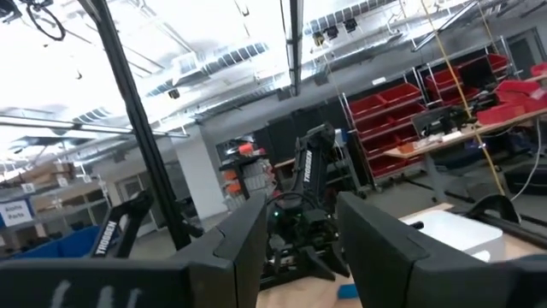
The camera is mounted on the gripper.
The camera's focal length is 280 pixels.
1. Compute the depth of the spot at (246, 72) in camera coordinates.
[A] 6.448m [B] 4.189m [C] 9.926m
B
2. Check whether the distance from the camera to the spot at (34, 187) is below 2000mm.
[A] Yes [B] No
B
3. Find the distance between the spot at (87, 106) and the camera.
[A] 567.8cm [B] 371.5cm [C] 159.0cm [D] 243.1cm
B
